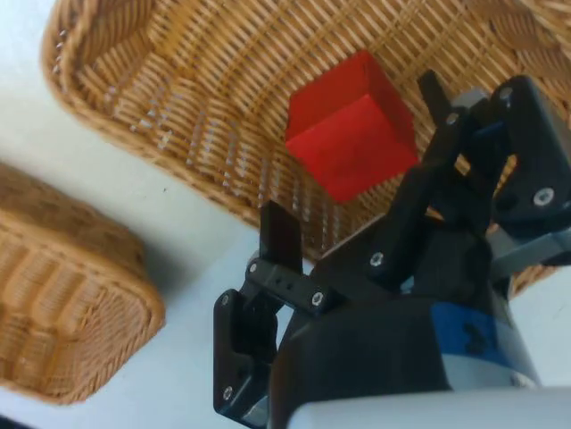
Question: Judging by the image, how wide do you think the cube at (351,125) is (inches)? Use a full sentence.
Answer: Side to side, the width of the cube at (351,125) is about 2.6 in.

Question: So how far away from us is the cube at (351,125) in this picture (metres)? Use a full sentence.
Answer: Measured from the camera, the cube at (351,125) is 0.264 m away.

